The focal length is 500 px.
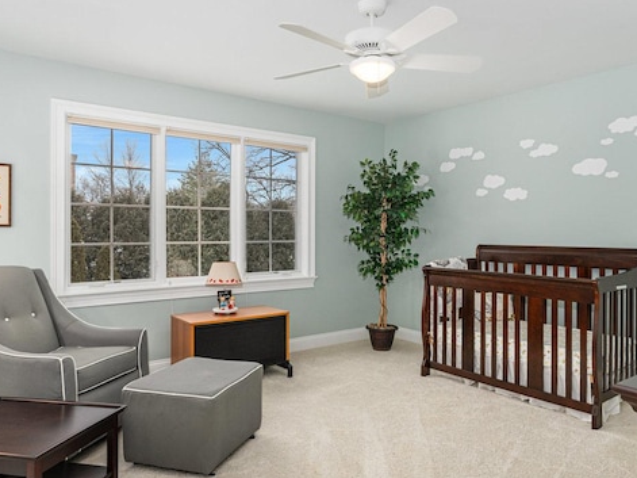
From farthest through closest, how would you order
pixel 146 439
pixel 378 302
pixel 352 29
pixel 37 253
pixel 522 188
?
pixel 378 302 > pixel 522 188 > pixel 37 253 > pixel 352 29 > pixel 146 439

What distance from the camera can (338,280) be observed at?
5.18 metres

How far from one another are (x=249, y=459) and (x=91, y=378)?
0.93 meters

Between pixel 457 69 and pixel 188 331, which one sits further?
pixel 188 331

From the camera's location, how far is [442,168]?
4945mm

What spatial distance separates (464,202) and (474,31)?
2063 millimetres

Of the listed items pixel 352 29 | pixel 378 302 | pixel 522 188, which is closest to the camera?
pixel 352 29

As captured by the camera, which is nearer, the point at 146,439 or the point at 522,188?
the point at 146,439

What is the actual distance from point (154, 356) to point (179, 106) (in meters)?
2.02

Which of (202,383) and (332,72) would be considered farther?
(332,72)

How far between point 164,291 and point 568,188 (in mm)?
3331

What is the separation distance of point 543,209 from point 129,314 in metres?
3.43

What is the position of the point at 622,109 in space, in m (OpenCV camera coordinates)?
(2.22, -0.95, 3.63)

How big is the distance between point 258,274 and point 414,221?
171 centimetres

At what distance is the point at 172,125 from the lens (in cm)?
408

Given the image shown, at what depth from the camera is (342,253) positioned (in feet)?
17.1

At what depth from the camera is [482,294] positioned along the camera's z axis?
360cm

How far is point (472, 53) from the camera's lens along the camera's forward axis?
10.9ft

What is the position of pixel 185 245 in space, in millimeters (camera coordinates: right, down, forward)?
(-1111, 56, 4256)

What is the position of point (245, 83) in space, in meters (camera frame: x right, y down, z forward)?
(-0.58, -1.24, 4.03)

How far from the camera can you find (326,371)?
13.5 feet

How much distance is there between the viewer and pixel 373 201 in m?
4.82

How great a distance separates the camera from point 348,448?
2.66m
